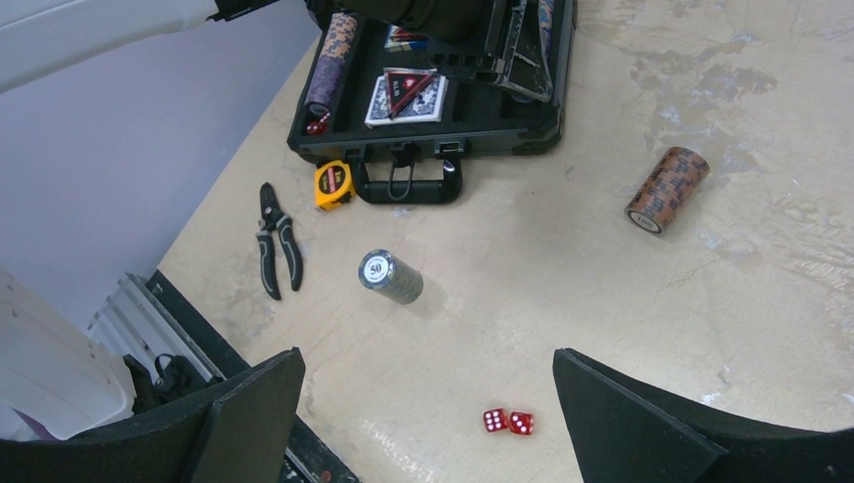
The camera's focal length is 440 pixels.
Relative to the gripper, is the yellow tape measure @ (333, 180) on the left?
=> yes
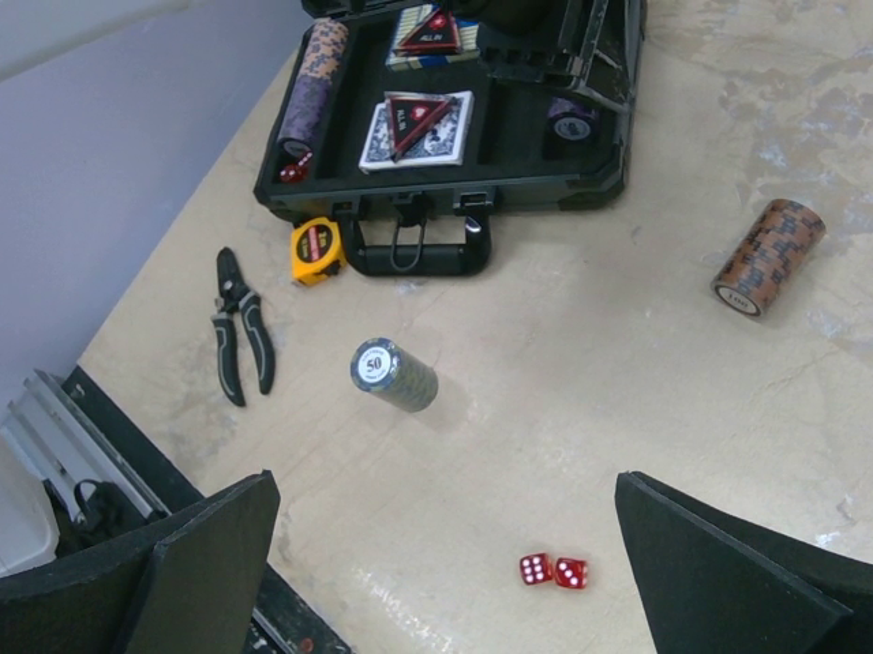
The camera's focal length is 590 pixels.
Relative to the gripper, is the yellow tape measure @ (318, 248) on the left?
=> yes
